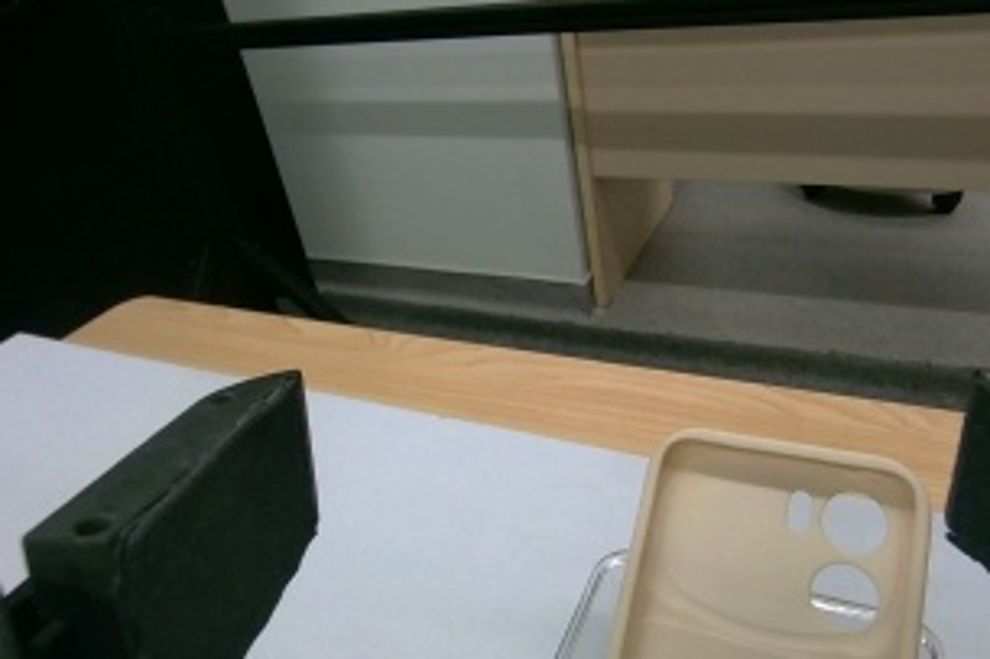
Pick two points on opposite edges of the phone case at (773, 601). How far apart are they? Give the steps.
True size: about 8.2 cm
Endpoints: (623, 583), (919, 620)
Apparent size = sqrt((919 - 623)^2 + (620 - 583)^2) = 298 px
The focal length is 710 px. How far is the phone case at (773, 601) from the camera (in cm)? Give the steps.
Depth = focal length * true size / apparent size = 710 * 8.2 / 298 = 19.5 cm
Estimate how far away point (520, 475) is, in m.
0.363
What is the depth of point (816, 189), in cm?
201.8
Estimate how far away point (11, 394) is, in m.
0.492
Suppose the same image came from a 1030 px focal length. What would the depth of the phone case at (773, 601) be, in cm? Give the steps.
Depth = focal length * true size / apparent size = 1030 * 8.2 / 298 = 28.3 cm
